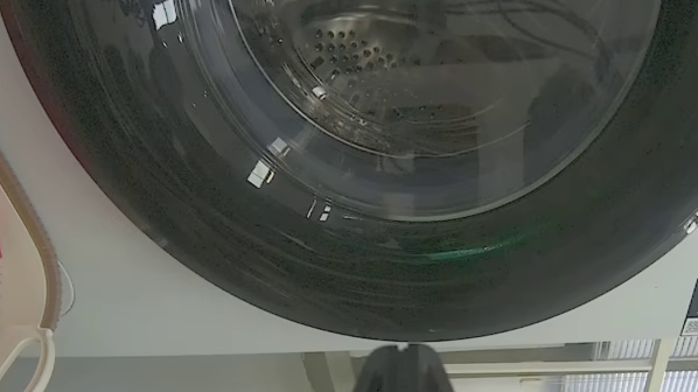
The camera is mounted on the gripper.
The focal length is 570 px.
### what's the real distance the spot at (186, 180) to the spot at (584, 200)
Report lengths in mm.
roughly 288 millimetres

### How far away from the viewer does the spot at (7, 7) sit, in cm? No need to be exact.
roughly 39 centimetres

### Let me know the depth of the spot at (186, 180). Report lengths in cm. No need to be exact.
roughly 43 centimetres

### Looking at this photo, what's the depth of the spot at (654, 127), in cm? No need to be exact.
roughly 38 centimetres

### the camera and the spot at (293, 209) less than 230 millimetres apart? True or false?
false

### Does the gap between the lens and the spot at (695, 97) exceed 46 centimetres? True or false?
false

